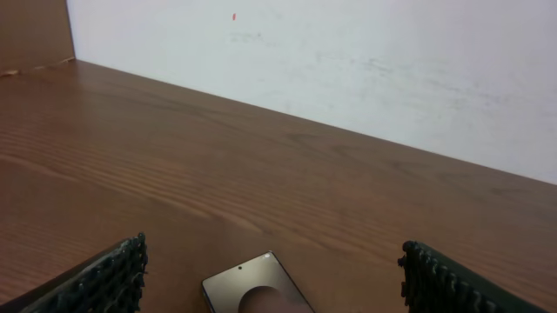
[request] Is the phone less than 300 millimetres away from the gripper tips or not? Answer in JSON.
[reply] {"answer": true}
